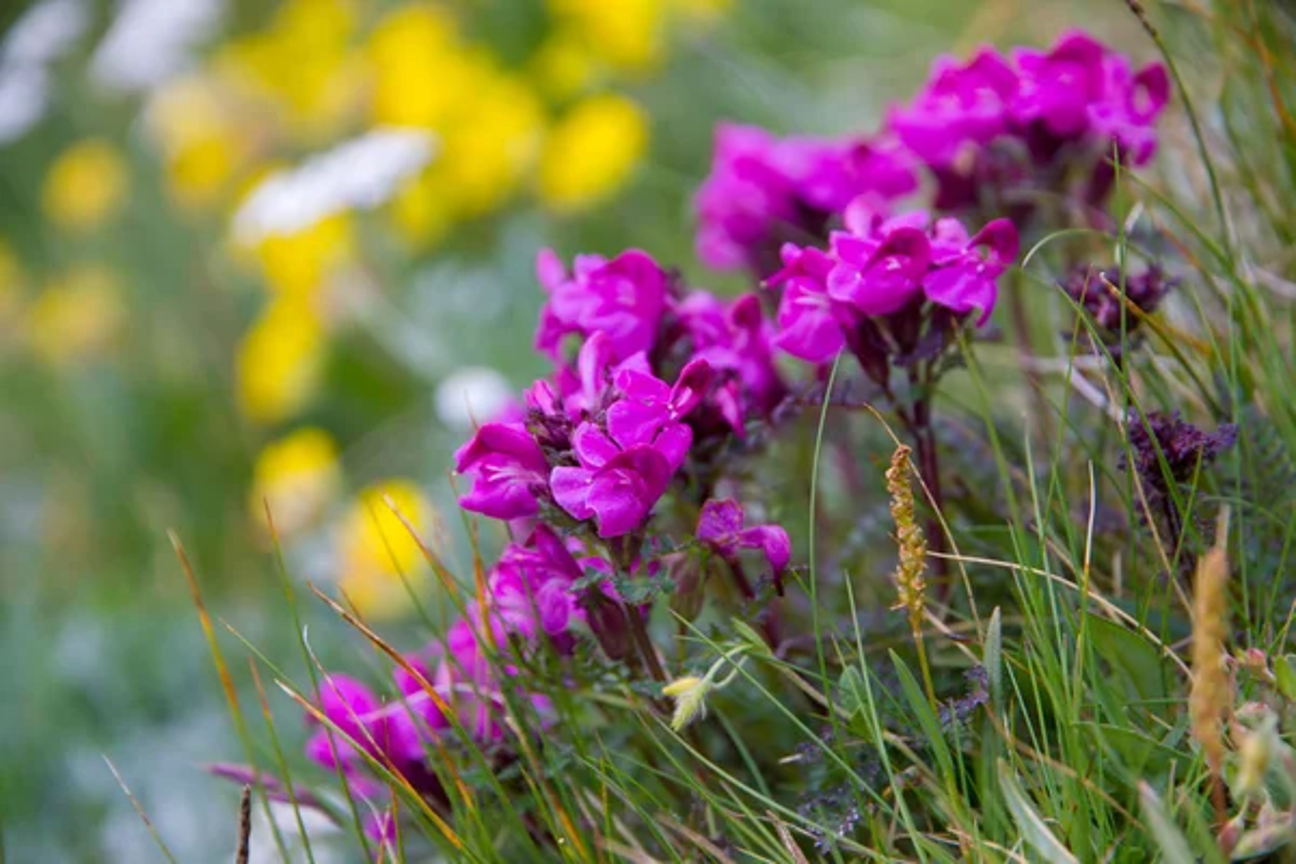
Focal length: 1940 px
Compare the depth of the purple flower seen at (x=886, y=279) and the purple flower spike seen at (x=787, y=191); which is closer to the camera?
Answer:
The purple flower.
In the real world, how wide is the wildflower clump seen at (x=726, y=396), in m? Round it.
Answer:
0.17 m.
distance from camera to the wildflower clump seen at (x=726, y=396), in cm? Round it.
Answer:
30 cm.
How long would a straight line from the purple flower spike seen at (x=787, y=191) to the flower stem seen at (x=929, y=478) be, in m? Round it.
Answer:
0.07 m.
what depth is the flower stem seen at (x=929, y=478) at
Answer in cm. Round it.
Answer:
32 cm.
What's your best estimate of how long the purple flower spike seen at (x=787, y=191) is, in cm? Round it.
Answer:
4 cm.
